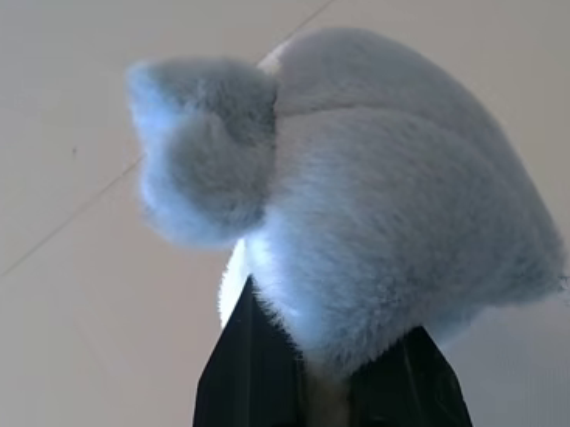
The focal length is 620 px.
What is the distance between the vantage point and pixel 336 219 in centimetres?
9.2

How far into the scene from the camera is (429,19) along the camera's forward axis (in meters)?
0.300

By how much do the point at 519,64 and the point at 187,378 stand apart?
18.5 centimetres

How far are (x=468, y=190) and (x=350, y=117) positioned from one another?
0.023 metres

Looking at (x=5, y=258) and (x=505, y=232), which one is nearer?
(x=505, y=232)

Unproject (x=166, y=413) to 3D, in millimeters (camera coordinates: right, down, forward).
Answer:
(-43, 73, 219)

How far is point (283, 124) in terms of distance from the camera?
0.101m

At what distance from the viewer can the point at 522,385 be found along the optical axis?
0.587 ft

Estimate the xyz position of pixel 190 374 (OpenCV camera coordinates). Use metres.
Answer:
(-0.035, 0.061, 0.225)

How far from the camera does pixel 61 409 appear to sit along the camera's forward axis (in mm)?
239

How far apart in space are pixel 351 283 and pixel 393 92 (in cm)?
3.5

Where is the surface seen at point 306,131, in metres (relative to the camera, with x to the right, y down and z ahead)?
(0.003, -0.013, 0.099)

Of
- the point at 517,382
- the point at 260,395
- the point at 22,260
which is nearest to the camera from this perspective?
the point at 260,395

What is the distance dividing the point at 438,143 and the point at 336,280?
0.029m

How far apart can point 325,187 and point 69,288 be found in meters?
0.218

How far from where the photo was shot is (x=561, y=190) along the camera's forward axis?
215 millimetres

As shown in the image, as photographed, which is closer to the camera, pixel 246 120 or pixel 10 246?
pixel 246 120

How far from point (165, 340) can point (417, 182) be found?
0.550 ft

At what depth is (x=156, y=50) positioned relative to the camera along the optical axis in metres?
0.374

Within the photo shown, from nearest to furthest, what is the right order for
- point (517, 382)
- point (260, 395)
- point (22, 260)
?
point (260, 395)
point (517, 382)
point (22, 260)

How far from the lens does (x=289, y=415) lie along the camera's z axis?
8.0 cm

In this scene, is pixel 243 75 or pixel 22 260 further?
pixel 22 260

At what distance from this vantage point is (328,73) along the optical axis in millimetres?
104
